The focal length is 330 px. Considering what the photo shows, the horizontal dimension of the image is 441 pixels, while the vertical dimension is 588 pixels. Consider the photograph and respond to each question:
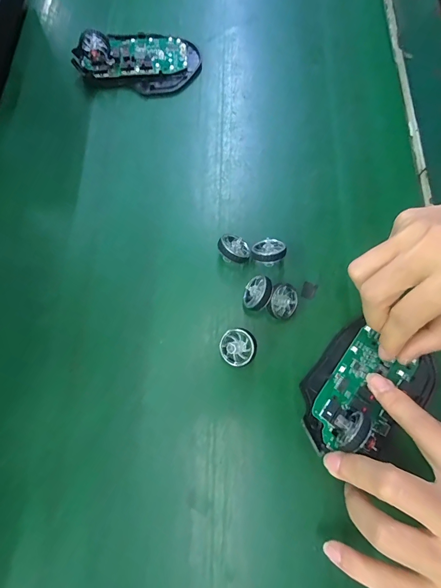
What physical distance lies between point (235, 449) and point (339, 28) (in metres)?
0.540

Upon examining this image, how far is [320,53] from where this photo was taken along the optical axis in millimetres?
342

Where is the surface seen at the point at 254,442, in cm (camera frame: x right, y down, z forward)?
(5.1, 22.1, 48.6)

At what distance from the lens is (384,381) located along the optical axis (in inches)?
8.47

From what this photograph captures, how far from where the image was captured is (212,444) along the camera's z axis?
47.7 centimetres

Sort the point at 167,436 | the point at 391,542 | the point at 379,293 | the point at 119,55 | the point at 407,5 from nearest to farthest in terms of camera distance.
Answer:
the point at 391,542 → the point at 379,293 → the point at 119,55 → the point at 407,5 → the point at 167,436

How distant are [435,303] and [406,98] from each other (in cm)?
24.1

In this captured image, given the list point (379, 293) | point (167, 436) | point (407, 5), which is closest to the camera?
point (379, 293)

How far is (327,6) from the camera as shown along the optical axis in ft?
1.209

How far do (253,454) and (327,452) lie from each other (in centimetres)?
29.5

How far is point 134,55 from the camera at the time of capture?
31.6 centimetres

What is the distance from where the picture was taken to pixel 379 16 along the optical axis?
353 mm

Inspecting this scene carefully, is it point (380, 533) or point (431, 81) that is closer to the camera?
point (380, 533)

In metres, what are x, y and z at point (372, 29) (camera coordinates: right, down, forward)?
(0.162, -0.283, 0.349)

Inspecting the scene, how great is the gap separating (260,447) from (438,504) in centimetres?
35.0

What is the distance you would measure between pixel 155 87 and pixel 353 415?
33.2 centimetres

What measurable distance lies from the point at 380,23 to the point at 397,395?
1.271 ft

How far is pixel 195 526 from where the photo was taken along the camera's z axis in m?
0.395

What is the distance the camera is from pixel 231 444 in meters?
0.481

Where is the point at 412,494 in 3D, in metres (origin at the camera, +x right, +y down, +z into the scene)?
(0.093, 0.098, 0.158)

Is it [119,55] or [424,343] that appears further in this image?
[119,55]

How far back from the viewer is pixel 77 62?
31.0 centimetres

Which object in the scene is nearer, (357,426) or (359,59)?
(357,426)
